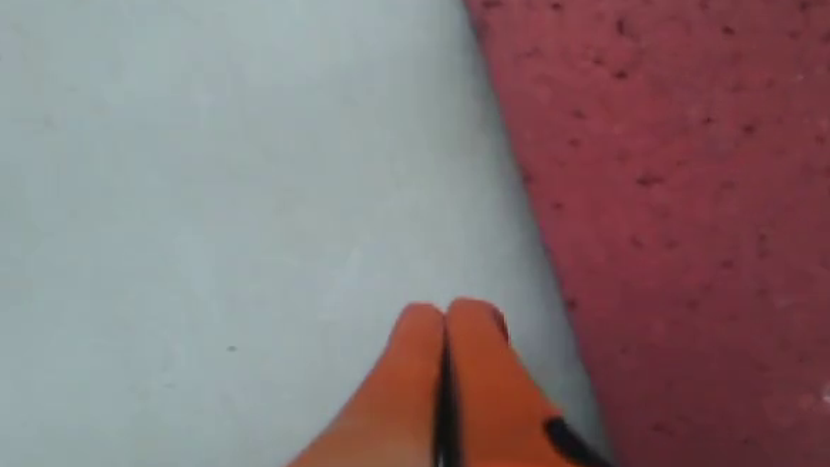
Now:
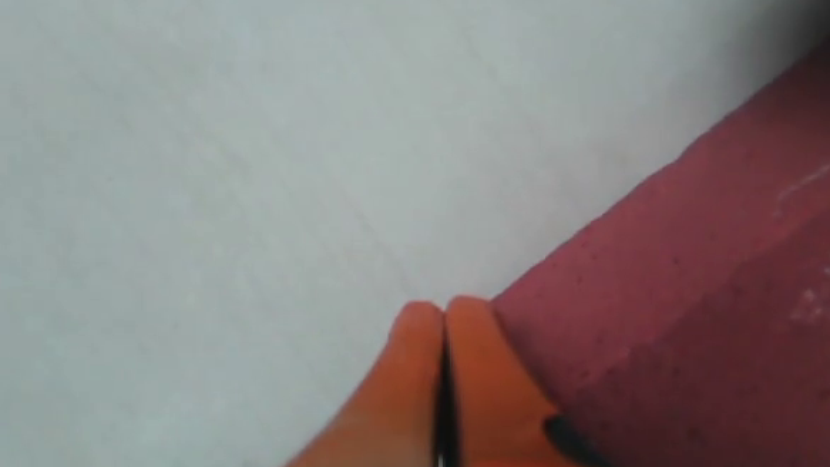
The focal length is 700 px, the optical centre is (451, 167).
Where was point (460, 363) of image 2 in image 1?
on the gripper
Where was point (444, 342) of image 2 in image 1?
on the gripper
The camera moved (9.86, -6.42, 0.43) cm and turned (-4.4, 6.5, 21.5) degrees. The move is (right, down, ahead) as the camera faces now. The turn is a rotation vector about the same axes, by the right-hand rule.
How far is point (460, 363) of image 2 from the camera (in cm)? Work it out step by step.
Match in image 1: it moves with the camera, so can't triangulate
Depth ≈ 9.3 cm
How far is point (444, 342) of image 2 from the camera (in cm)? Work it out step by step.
Match in image 1: it moves with the camera, so can't triangulate
Depth ≈ 10.0 cm
